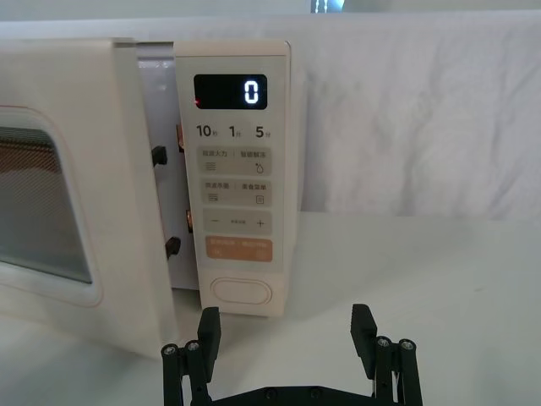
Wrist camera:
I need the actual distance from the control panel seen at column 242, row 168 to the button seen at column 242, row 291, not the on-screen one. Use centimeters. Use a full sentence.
In the real scene, the control panel seen at column 242, row 168 and the button seen at column 242, row 291 are separated by 11.9 centimeters, point to point.
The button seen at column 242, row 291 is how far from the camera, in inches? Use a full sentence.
The z-distance from the camera to the button seen at column 242, row 291 is 12.1 inches.
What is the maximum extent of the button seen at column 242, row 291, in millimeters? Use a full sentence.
Judging from the image, the button seen at column 242, row 291 is about 58 millimeters long.
